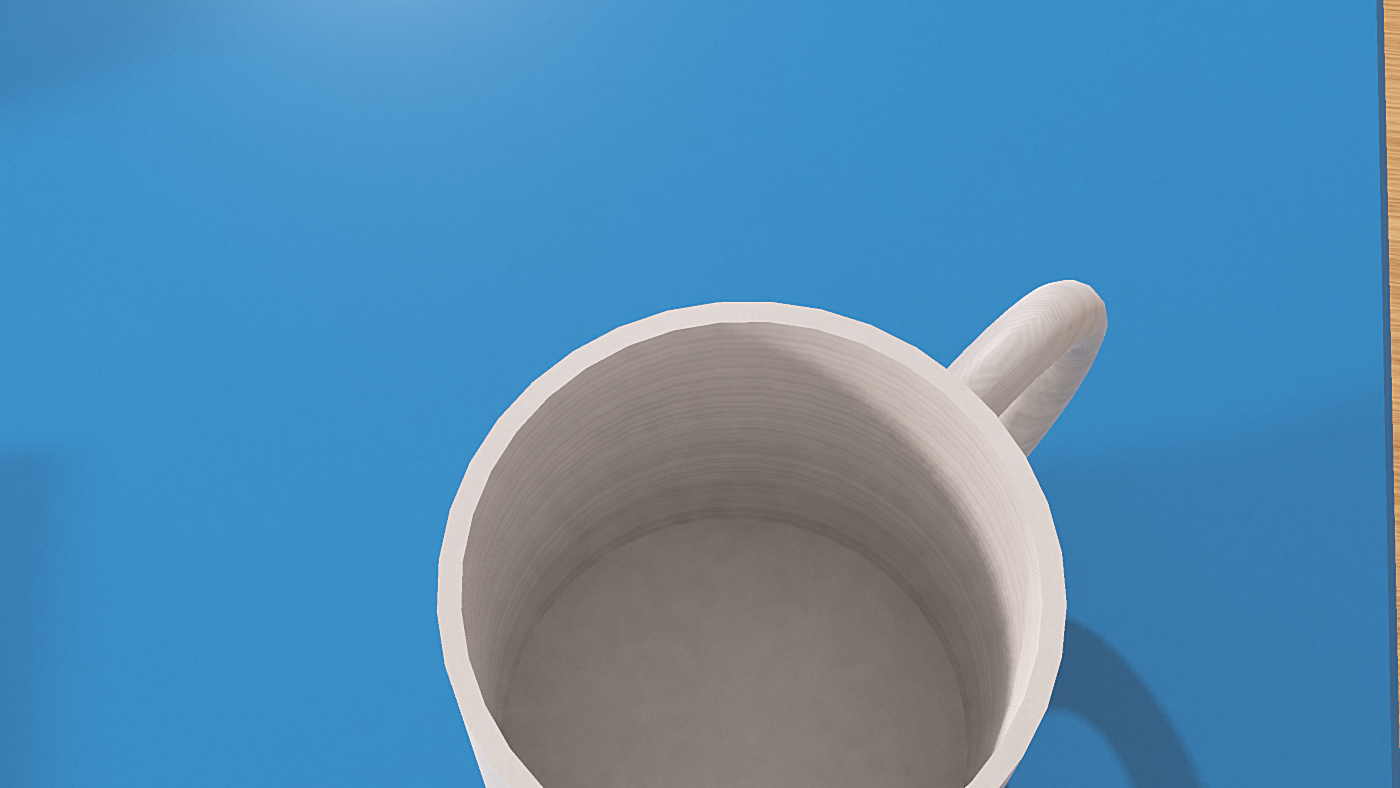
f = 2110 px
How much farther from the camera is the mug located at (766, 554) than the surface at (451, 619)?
It's 8.2 centimetres farther away.
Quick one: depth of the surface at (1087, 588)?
Approximately 34.5 centimetres.
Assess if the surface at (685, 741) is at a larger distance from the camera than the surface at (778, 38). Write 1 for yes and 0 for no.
0
